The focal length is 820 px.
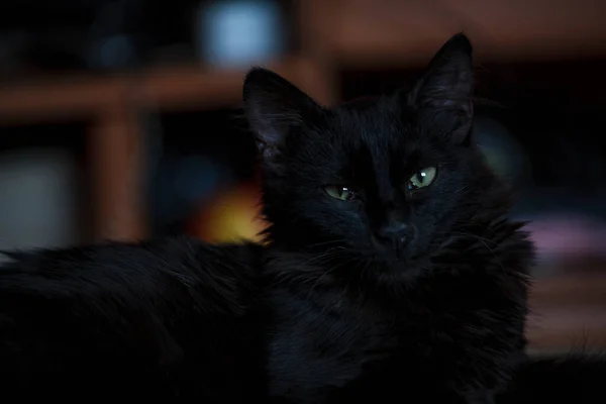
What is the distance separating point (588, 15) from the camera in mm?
2225

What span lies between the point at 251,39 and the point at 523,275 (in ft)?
4.85

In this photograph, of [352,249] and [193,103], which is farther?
[193,103]

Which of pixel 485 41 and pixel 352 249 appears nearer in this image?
pixel 352 249

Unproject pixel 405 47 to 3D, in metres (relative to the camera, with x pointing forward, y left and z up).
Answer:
(2.26, -0.28, 0.42)

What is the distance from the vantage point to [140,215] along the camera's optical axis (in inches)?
91.7

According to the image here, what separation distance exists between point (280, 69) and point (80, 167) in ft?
2.61

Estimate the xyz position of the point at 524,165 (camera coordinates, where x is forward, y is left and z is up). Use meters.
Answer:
(2.53, -0.68, 0.11)

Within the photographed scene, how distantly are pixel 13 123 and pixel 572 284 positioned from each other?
1662mm

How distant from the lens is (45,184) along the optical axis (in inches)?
102

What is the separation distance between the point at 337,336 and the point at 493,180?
347 mm

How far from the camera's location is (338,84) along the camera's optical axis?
7.74ft

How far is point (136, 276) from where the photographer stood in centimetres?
116

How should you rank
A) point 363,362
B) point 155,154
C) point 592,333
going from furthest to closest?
point 155,154 > point 592,333 > point 363,362

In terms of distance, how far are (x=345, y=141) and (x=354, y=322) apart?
0.86 feet

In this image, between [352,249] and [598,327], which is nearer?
[352,249]

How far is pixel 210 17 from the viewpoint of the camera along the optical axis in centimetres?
249

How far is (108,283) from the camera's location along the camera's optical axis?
1.12 meters

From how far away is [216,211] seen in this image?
2525 mm

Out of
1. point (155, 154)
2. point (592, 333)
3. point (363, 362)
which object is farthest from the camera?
point (155, 154)

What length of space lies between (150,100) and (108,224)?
0.37 meters

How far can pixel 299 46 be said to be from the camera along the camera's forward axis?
2297 mm

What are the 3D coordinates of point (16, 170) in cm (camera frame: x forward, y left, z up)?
(259, 90, 10)
